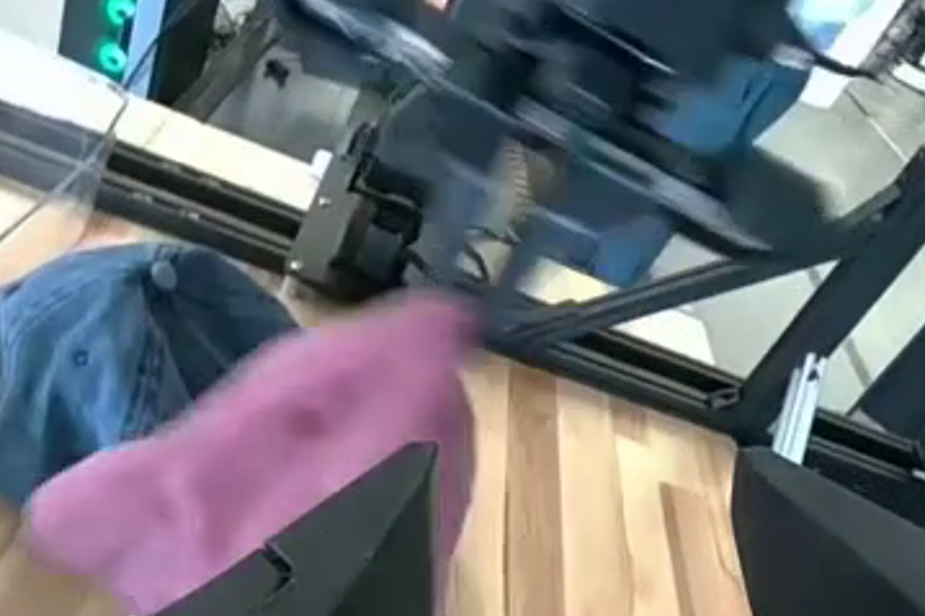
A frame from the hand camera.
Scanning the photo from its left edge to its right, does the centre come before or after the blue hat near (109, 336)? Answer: after
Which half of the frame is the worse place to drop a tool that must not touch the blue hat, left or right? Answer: left
